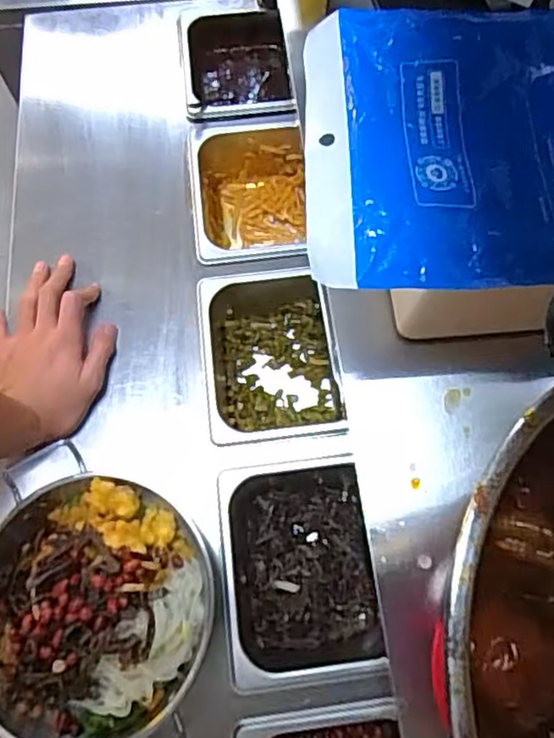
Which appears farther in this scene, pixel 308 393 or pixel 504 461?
pixel 308 393

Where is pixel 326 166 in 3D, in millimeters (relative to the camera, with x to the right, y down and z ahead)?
(29, -119, 359)

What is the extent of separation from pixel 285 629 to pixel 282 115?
53.5 centimetres

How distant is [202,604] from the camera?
21.93 inches

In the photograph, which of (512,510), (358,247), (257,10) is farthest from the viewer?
(257,10)

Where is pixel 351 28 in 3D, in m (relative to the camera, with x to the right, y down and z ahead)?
(0.046, -0.212, 0.368)

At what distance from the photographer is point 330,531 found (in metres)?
0.68

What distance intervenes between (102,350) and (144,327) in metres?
0.05

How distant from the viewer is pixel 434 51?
1.189 feet

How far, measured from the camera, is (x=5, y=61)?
0.85 m

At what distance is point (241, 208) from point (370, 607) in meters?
0.45

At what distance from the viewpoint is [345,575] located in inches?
26.18

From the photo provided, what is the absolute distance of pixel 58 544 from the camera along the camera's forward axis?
552 millimetres

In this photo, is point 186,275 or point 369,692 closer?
point 369,692

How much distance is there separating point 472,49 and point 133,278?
0.42 meters

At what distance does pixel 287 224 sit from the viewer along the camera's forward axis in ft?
2.55

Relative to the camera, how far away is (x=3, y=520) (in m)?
0.56

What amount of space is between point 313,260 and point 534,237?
0.12 meters

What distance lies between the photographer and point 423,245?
34.3cm

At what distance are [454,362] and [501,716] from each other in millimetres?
257

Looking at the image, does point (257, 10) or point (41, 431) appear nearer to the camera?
point (41, 431)

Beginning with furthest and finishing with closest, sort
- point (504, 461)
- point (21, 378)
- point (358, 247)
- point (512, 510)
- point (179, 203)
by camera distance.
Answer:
point (179, 203) > point (21, 378) > point (358, 247) > point (512, 510) > point (504, 461)

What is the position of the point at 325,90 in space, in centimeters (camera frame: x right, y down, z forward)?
(2.9, -16.7, 36.0)
